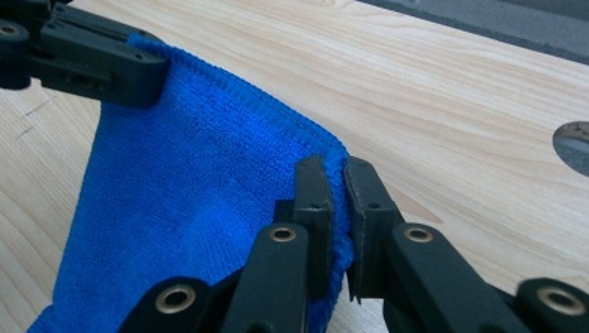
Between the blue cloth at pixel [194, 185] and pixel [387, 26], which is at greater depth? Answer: Pixel [387, 26] is further away.
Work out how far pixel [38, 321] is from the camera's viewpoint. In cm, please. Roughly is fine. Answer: 18 cm, roughly.
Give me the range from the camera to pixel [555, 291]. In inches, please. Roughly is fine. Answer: Close to 2 in.
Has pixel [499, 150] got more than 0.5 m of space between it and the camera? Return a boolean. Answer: false
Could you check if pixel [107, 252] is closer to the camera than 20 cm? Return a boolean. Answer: true
